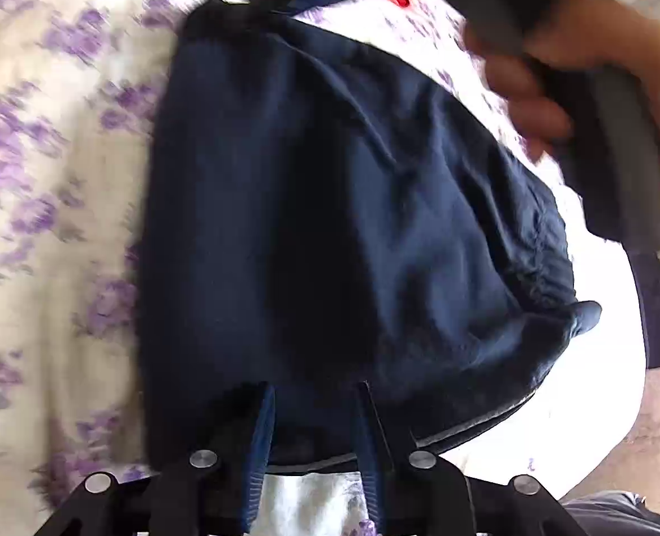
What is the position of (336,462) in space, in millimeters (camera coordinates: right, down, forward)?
(3, 71, 115)

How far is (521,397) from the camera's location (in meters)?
0.159

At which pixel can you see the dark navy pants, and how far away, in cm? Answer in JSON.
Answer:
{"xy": [347, 209], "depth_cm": 14.8}

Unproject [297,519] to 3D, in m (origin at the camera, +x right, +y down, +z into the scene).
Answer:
(-0.013, 0.107, 0.121)

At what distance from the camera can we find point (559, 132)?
0.271ft

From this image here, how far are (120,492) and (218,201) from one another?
0.105 metres

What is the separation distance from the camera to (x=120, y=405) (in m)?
0.101

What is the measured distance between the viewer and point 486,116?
1.101 ft

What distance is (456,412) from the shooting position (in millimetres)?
142

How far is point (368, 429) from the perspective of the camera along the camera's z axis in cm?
8.3

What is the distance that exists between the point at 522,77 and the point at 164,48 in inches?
6.53

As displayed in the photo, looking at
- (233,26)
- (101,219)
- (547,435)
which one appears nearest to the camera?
(101,219)

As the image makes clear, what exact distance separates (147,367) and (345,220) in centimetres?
9.7

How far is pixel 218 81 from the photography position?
0.465 feet

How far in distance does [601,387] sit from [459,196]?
390 millimetres

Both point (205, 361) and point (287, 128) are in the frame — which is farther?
point (287, 128)

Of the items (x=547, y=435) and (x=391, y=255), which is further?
(x=547, y=435)

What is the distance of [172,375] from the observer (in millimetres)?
107
